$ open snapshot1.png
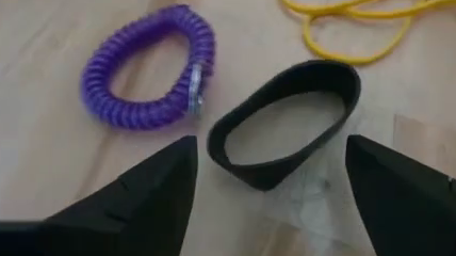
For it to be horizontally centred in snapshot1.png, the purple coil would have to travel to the right.
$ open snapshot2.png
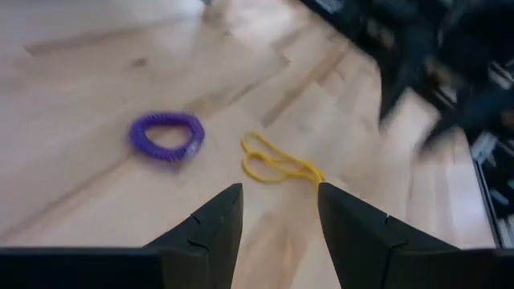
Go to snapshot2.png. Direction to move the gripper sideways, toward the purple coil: left.
